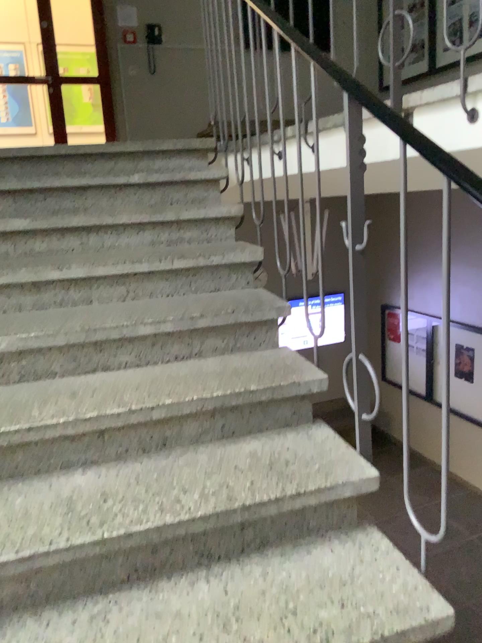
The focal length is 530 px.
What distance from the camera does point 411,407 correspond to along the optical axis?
3.69 ft

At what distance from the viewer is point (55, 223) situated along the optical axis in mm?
2152

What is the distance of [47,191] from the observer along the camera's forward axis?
244 centimetres

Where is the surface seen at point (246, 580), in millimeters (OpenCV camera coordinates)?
(14, 601, 1206)

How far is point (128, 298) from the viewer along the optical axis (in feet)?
6.19

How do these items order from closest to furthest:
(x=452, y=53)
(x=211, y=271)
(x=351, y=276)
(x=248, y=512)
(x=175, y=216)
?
(x=248, y=512)
(x=351, y=276)
(x=452, y=53)
(x=211, y=271)
(x=175, y=216)

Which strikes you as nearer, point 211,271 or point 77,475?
point 77,475

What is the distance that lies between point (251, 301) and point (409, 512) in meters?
0.85

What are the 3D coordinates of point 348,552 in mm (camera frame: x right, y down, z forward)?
(260, 568, 1271)

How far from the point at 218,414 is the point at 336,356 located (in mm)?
386

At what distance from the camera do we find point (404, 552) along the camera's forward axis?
4.11 ft

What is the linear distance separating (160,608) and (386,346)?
2.54 feet

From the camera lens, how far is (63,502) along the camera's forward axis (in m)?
1.26

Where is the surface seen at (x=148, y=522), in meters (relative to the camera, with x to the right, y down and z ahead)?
(-0.21, 0.47, 1.19)

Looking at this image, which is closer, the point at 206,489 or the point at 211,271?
the point at 206,489

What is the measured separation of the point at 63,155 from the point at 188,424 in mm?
1764

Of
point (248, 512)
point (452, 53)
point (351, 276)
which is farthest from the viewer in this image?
point (452, 53)

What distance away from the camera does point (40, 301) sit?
6.27 ft

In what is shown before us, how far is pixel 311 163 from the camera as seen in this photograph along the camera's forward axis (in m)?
2.51

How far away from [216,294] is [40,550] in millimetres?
953

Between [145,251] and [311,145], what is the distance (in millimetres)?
844

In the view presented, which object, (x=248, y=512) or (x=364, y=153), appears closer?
(x=248, y=512)

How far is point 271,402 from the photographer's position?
1565 millimetres
